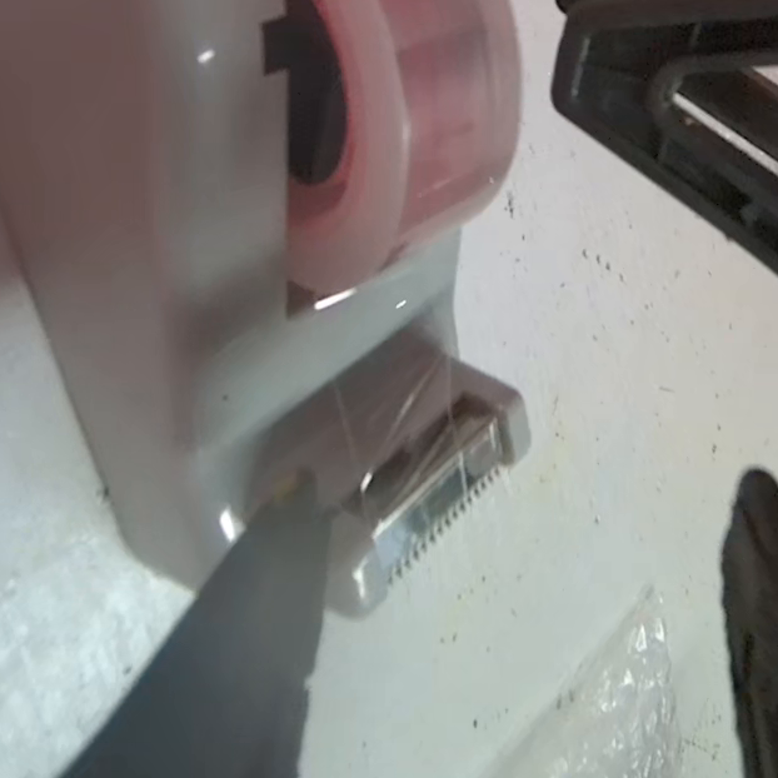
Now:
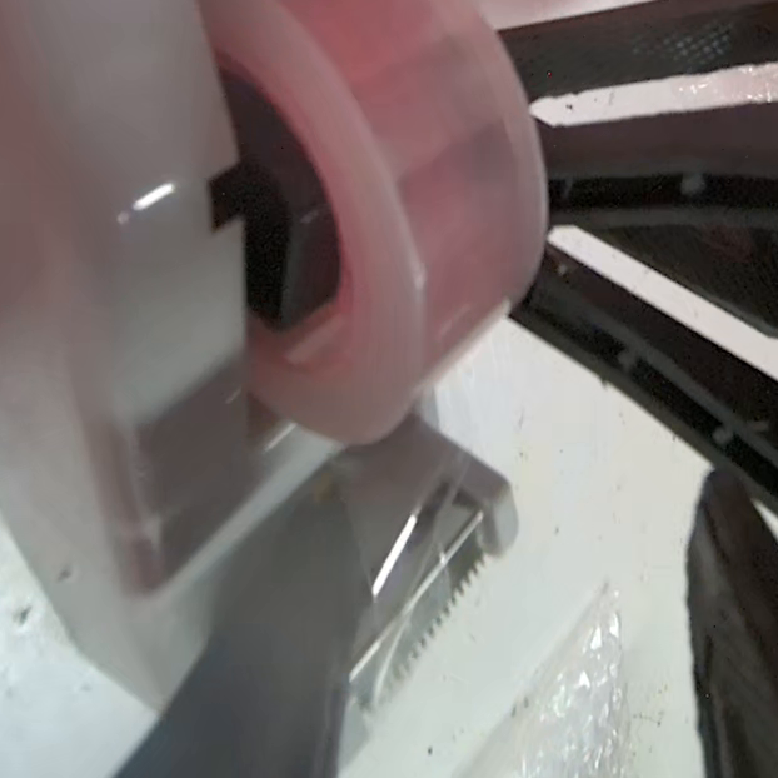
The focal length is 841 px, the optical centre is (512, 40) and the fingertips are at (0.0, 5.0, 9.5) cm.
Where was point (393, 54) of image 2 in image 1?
out of view
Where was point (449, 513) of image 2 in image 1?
[464, 423]
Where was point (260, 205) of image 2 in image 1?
[301, 65]
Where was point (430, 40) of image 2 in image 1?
out of view
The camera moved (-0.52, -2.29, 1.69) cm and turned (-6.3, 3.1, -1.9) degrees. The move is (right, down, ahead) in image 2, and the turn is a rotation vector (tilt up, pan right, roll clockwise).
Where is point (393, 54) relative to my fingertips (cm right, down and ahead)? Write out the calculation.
In image 1: out of view, so can't triangulate
Depth by eye ≈ 7.6 cm
Right of the camera = (x - centre x) · depth / focal length = (393 - 512) · 7.6 / 841 = -1.1 cm
Down from the camera = (y - centre y) · depth / focal length = (54 - 40) · 7.6 / 841 = 0.1 cm
Offset = (right, down, depth) - fingertips = (-1.1, 0.1, 7.6) - (0.0, 5.0, 9.5) = (-1.1, -4.9, -1.9) cm
Between the fingers? no
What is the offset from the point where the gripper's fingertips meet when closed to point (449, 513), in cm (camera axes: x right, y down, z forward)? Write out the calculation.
In image 1: (464, 423)
Lens distortion: small
With the camera's turn undone = (464, 423) rotated by (6.3, -3.1, 1.9) degrees = (410, 315)
Shift in y = 315 - 513 = -198 px
Pixels from centre = 315 - 40 = 275 px
Depth = (focal length · move down - pixels from centre · move ahead) / shift = (841 · (-2.29) - 275 · 1.69) / (-198) = (-1925.89 - 464.75) / (-198) = -2390.64 / (-198) = 12.1 cm
Right of the camera ≈ -0.9 cm
Down from the camera ≈ 6.4 cm
Offset = (right, down, depth) - fingertips = (-0.9, 6.4, 12.1) - (0.0, 5.0, 9.5) = (-0.9, 1.4, 2.6) cm
Between the fingers? no
